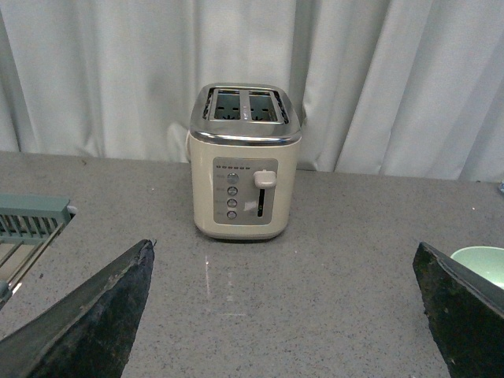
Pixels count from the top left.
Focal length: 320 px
- How far do the arm's fingertips sit from the toaster seen at x=245, y=162? In inches, please.
- 12.0 inches
